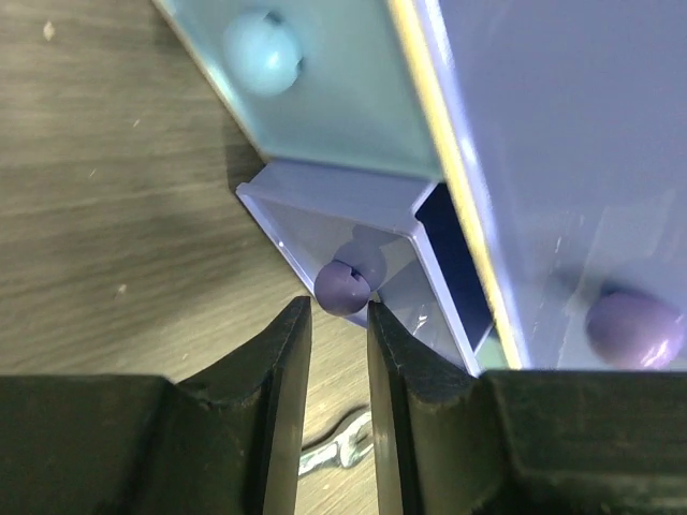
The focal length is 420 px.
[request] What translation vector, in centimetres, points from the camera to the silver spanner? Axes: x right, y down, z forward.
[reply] (0.1, 10.6, 23.3)
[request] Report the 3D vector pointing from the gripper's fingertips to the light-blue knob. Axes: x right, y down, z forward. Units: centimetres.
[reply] (-1.6, -6.5, -5.5)
